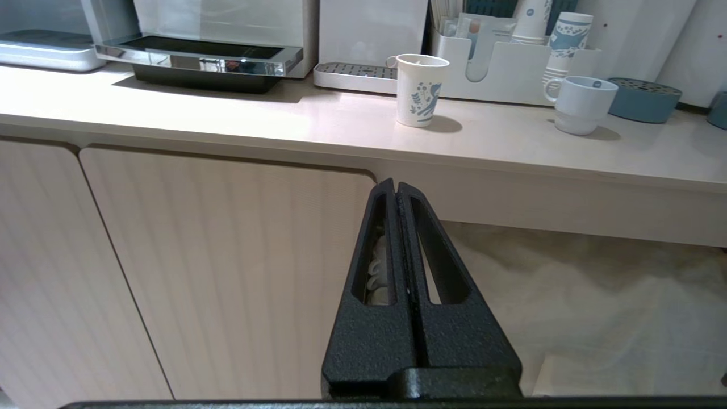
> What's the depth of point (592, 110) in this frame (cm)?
55.1 cm.
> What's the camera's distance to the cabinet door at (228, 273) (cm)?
60.1 cm.
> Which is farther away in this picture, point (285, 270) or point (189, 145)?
Point (285, 270).
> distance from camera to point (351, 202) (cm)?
51.3 cm.
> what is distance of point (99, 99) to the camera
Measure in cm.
54.6 cm.
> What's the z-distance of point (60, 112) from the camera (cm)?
49.4 cm.
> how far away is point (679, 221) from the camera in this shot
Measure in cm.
51.7 cm.
